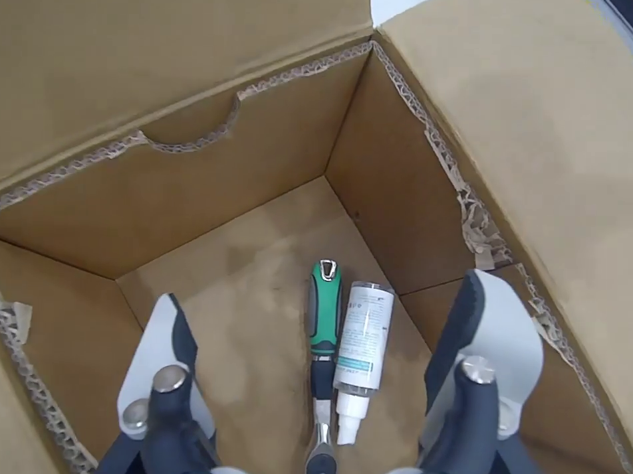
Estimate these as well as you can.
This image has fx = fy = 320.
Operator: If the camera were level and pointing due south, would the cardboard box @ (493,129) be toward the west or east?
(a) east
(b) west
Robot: b
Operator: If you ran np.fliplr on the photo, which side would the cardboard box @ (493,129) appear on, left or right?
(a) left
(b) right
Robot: a
